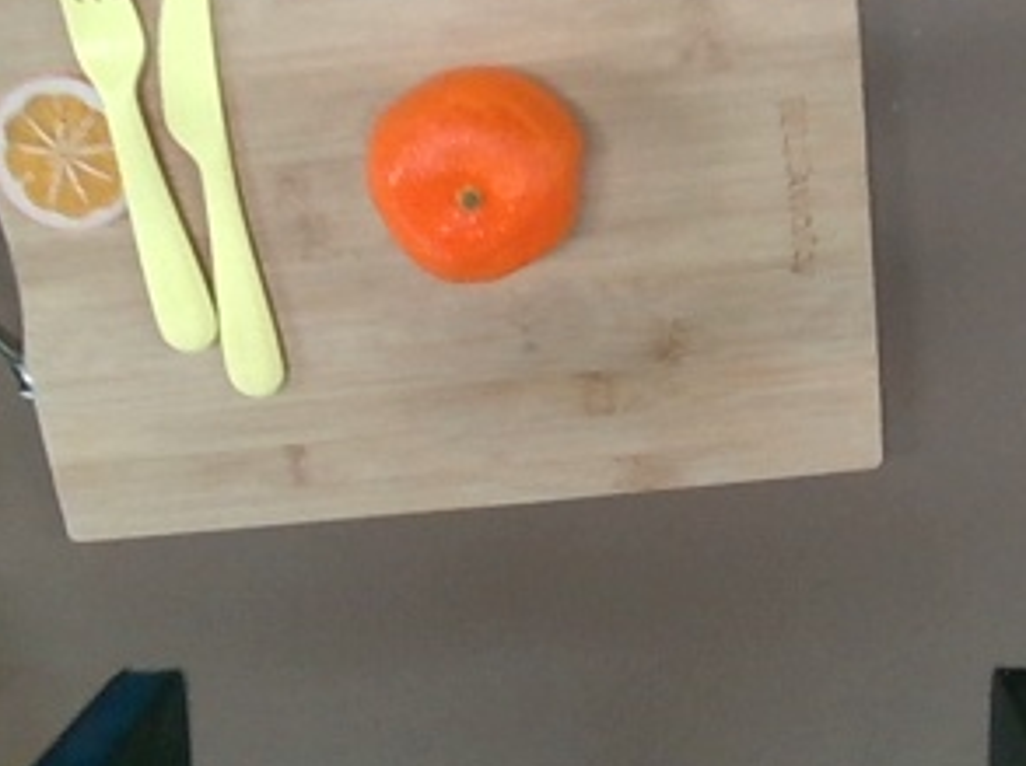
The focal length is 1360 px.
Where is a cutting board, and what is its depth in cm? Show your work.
Position in the image: (695, 344)
Edge pixels: (8, 241), (863, 165)
Span in the image = sqrt((863 - 8)^2 + (241 - 165)^2) = 858 px
True span ≈ 32.3 cm
Depth = focal length * true span / span in the image = 1360 * 32.3 / 858 = 51.2 cm
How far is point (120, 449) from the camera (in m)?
0.53
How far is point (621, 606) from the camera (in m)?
0.57
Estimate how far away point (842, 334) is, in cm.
52.9
